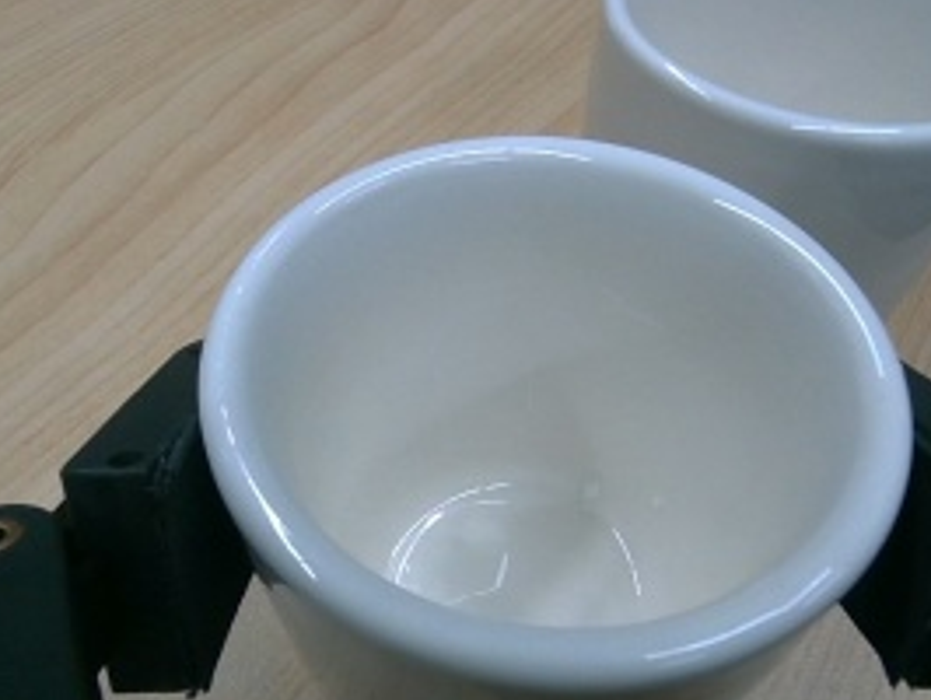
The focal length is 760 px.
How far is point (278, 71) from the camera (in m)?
0.223
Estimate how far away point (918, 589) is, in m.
0.079
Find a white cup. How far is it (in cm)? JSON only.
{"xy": [554, 404], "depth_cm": 11.6}
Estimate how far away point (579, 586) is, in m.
0.117
